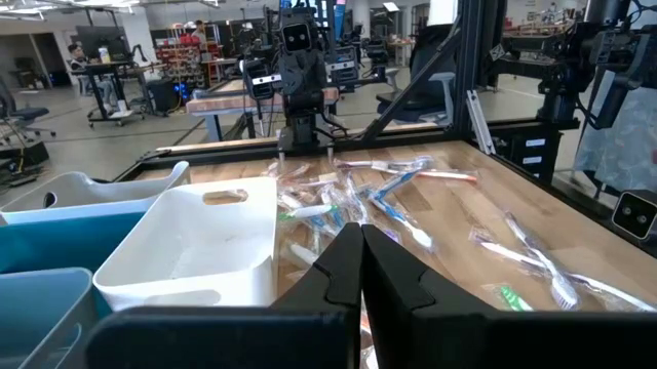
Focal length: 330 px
Operator: Would a small move of the gripper to the camera's left take it farther from the toothbrush seen at 565,293?
Robot: yes
Operator: On a round trip from its current spot to the toothbrush seen at 565,293 and back, does the gripper's return leg head left in the camera view?
Robot: yes
